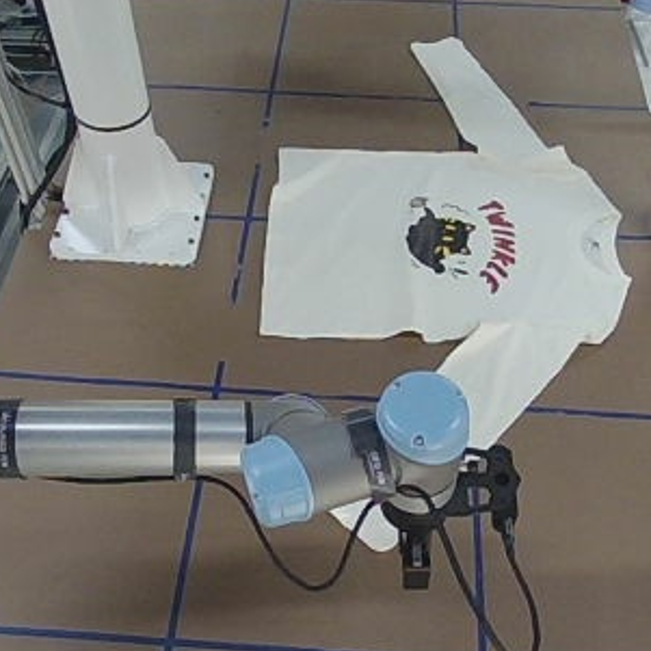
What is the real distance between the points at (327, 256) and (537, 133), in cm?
56.8
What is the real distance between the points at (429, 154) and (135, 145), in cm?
59.1
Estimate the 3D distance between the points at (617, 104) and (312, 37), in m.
0.698
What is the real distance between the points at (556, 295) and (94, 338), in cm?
78.1
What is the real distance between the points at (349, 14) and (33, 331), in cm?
113.6
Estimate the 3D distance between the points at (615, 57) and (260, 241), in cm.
97.5
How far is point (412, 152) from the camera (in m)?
1.586
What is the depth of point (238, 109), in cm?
167.5
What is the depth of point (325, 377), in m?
1.263
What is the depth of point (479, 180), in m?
1.541
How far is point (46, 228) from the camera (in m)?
1.451
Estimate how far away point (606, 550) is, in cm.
109.6
